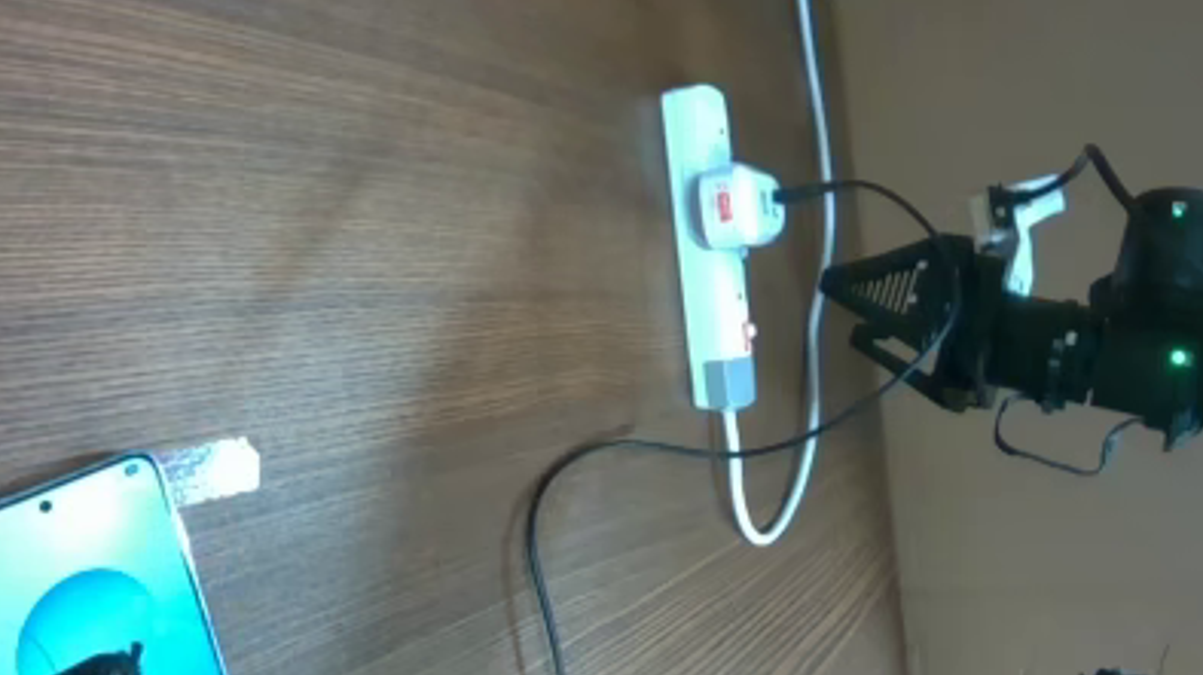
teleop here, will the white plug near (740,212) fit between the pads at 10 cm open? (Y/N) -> Y.
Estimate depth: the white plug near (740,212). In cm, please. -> 58.8
